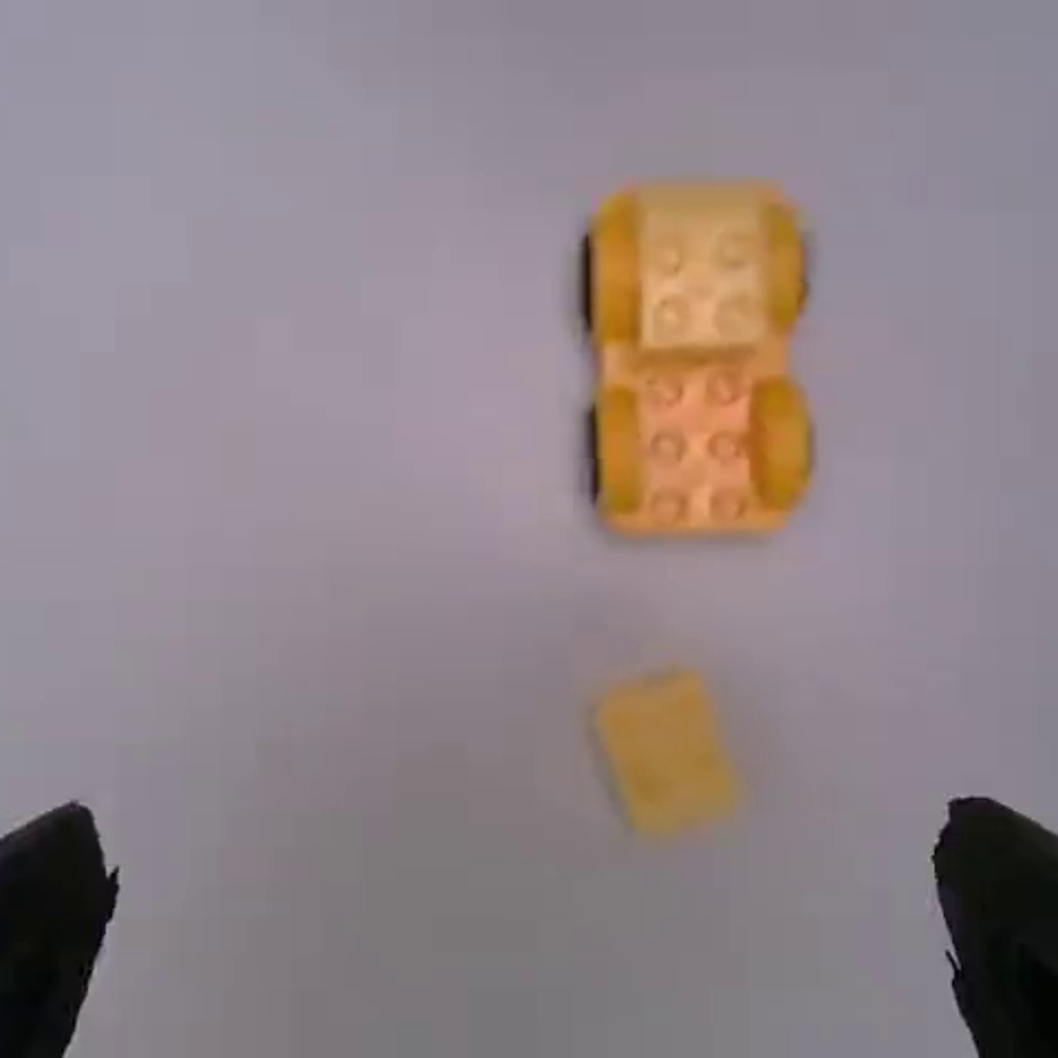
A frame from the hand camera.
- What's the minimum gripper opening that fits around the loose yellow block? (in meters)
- 0.033m
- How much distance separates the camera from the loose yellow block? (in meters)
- 0.242m
